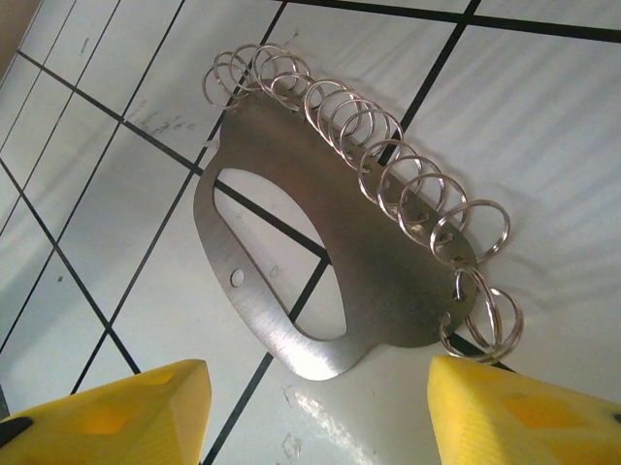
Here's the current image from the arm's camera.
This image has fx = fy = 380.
- horizontal and vertical fingertip correction for the silver plate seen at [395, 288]: right 2.6 cm, then up 0.1 cm
- remaining stroke from the gripper tips to the silver plate: 3.8 cm
